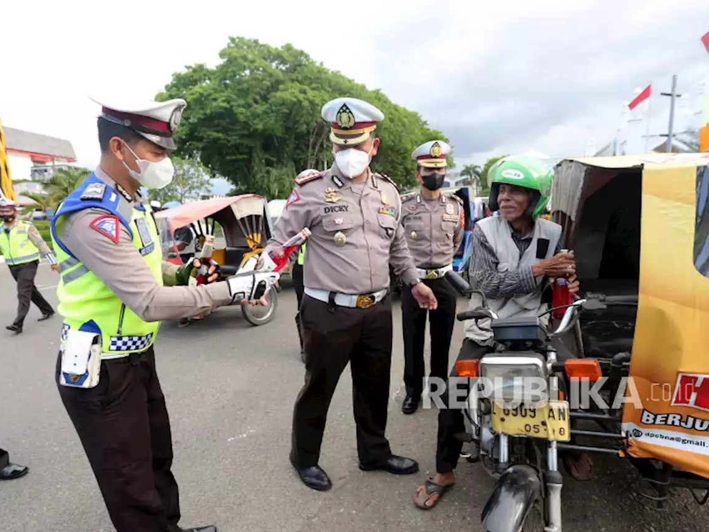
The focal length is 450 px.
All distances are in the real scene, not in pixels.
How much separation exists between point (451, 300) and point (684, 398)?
1941 millimetres

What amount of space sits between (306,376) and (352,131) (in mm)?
1398

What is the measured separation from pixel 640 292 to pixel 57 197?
95.8 feet

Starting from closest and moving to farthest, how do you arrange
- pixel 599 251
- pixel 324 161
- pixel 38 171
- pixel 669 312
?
pixel 669 312 → pixel 599 251 → pixel 324 161 → pixel 38 171

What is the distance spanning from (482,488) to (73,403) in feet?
6.92

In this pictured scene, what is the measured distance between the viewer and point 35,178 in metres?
57.0

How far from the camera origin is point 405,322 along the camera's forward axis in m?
3.55

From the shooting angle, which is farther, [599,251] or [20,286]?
[20,286]

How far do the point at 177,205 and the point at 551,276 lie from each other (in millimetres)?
8512

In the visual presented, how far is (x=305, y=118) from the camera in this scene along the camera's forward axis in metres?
19.6

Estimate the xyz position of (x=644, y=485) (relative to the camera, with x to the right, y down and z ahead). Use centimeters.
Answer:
(139, 105, 211)

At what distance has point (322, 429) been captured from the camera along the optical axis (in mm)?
2702

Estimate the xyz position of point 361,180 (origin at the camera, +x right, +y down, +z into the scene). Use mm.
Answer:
(41, -497, 2611)

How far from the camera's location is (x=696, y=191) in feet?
5.22

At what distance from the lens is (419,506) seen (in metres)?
2.42

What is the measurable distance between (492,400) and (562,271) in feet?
2.58

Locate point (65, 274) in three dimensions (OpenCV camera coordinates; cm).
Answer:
(-106, 3, 170)

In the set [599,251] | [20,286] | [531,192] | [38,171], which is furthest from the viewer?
[38,171]

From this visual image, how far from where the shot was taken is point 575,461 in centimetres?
254

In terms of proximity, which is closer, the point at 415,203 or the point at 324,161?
the point at 415,203

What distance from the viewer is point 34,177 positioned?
57.4 m

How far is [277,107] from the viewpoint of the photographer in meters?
19.2

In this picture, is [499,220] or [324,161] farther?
[324,161]
